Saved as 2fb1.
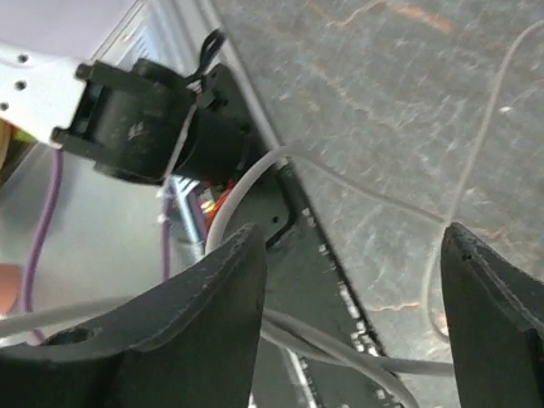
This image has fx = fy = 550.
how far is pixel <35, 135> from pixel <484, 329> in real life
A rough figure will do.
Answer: 36 cm
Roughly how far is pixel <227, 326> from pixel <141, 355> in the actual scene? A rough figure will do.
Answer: 4 cm
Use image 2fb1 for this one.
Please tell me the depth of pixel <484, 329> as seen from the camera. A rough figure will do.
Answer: 10 cm
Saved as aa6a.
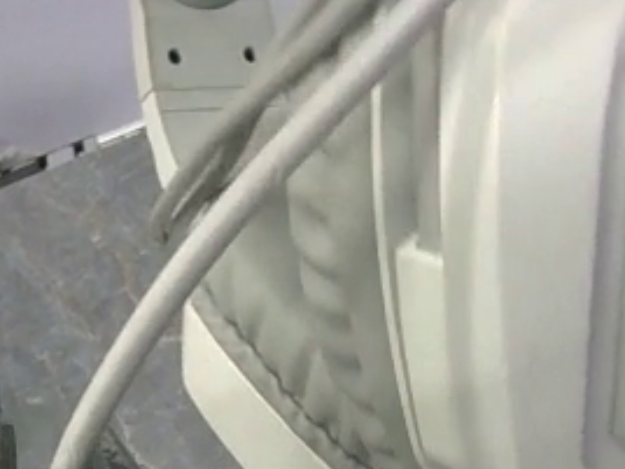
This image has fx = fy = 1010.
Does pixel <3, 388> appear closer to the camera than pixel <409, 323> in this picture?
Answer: No
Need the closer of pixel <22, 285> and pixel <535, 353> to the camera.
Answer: Pixel <535, 353>
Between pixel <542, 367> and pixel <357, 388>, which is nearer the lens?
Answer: Pixel <542, 367>
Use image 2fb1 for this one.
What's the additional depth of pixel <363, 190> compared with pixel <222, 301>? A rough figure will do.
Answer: 30 cm
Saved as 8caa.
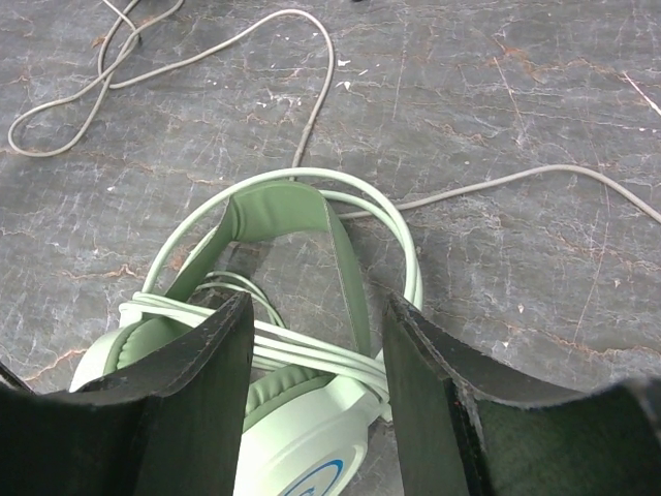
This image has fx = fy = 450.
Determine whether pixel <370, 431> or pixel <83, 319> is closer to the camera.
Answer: Pixel <370, 431>
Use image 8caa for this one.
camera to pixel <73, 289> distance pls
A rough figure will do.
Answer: 35 cm
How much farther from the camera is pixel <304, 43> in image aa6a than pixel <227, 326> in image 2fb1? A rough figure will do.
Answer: 3 cm
